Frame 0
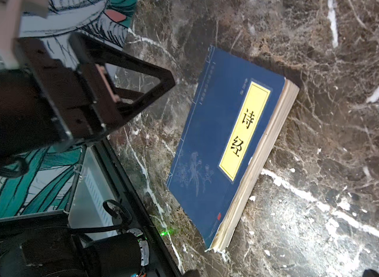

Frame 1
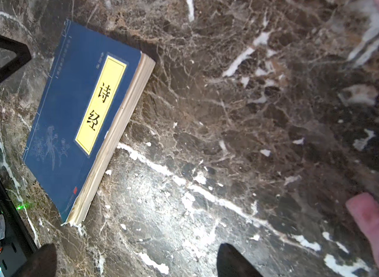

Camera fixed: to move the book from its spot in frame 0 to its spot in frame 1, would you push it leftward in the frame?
Yes
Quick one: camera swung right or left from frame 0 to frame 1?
Right
